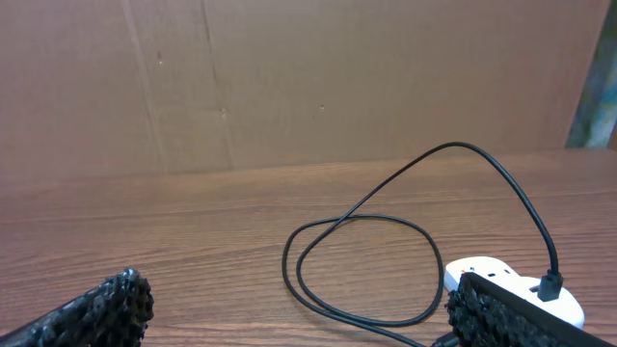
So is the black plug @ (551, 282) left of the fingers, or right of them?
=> right
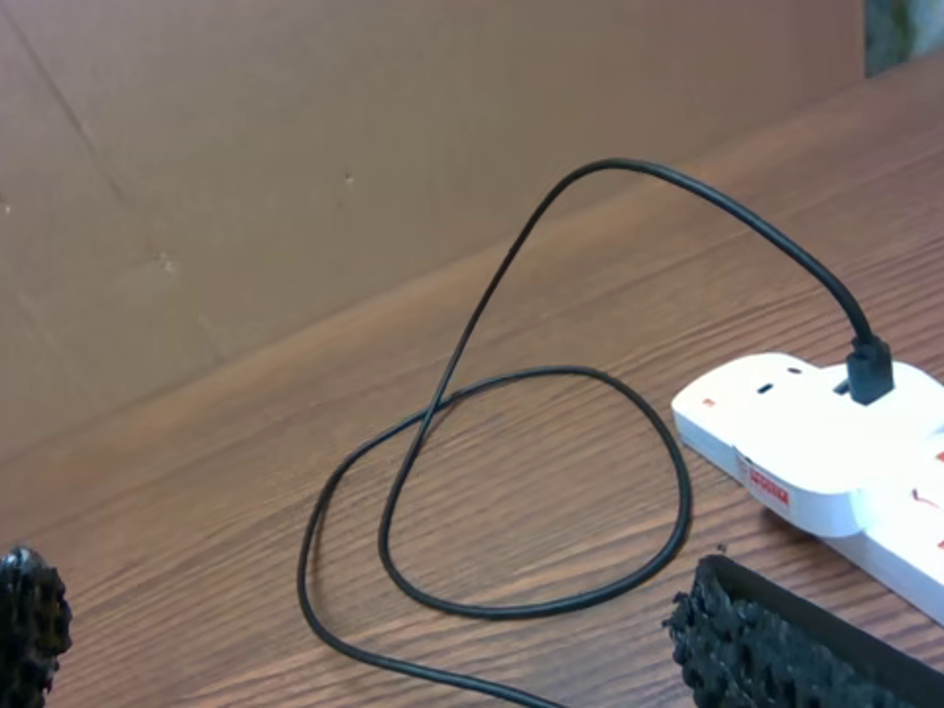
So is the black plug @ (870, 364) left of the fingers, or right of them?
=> right
